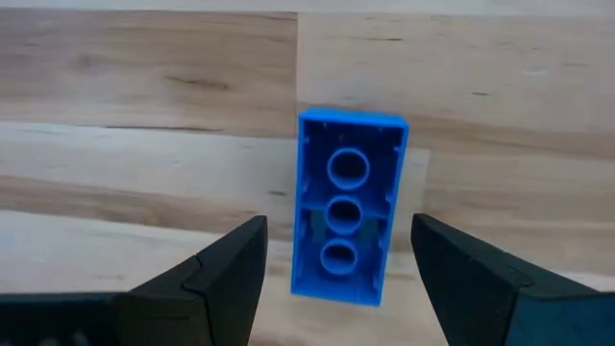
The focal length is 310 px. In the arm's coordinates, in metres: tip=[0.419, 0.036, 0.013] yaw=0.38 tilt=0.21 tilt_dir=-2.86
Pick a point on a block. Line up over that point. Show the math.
Block: at (351, 148)
Where the gripper would land: (343, 226)
Error right in the picture ≈ 0.002 m
Error up in the picture ≈ 0.028 m
Picture right, in the arm's axes = (cos(yaw), sin(yaw)) = (cos(0.38), sin(0.38)) = (0.929, 0.371)
Picture up, in the arm's axes = (-sin(yaw), cos(yaw)) = (-0.371, 0.929)
Move = error right * picture right + error up * picture up = 0.002 * (0.929, 0.371) + 0.028 * (-0.371, 0.929) = (-0.009, 0.027) m
Goal = tip + move = (0.419, 0.036) + (-0.009, 0.027) = (0.410, 0.063) m
Distance to move = sqrt((-0.009)^2 + 0.027^2) = 0.028 m
Already lined up (within 0.02 m)? 0.028 >= 0.02, so no
